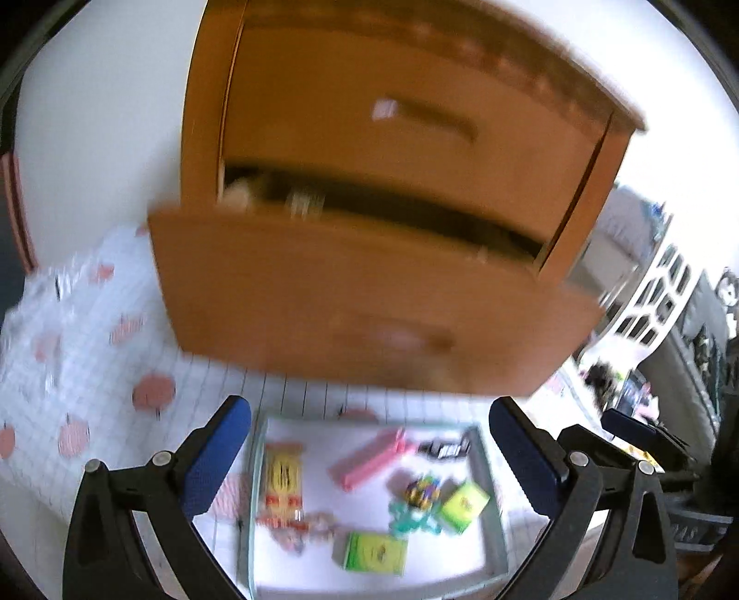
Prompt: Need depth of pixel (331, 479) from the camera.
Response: approx. 0.303 m

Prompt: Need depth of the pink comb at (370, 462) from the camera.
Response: approx. 0.313 m

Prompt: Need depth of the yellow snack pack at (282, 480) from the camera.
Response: approx. 0.262 m

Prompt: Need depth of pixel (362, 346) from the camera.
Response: approx. 0.228 m

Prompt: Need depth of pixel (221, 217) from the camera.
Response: approx. 0.152 m

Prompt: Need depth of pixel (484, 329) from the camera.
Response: approx. 0.218 m

